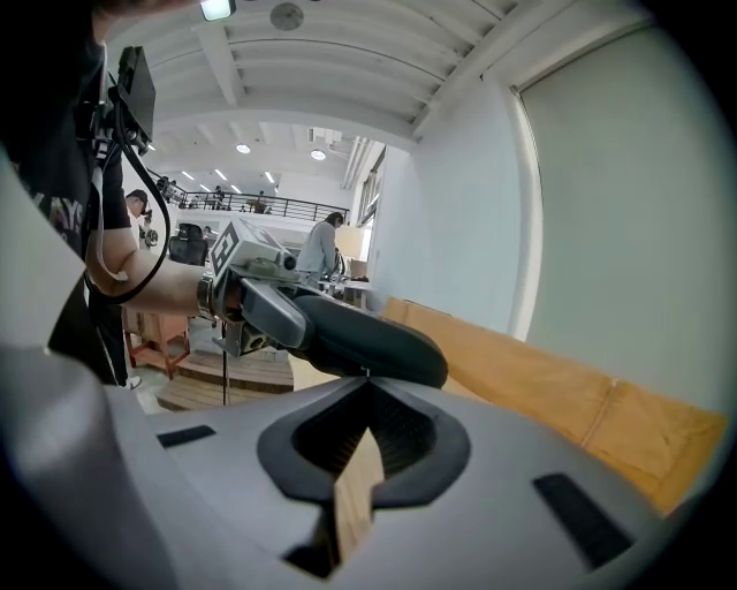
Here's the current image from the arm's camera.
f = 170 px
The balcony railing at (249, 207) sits 4.69 m from the camera.
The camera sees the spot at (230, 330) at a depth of 0.18 m.
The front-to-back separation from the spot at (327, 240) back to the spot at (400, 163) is 0.32 m.
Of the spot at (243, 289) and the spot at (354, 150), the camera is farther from the spot at (354, 150).
